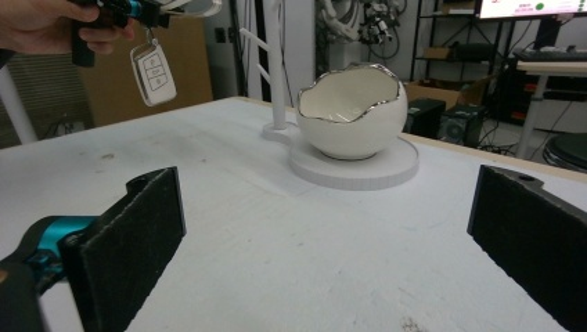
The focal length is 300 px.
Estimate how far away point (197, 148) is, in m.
0.467
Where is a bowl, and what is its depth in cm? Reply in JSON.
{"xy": [344, 93], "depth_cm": 40.9}
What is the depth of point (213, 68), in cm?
230.3
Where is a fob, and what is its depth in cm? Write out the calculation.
Pixel: (151, 71)
Endpoints: (143, 46), (162, 102)
Size in pixels = √((162 − 143)² + (102 − 46)²) = 59 px
Actual size ≈ 6.1 cm
Depth = focal length × actual size ÷ size in pixels = 300 × 6.1 ÷ 59 = 31.0 cm
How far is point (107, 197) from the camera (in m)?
0.340
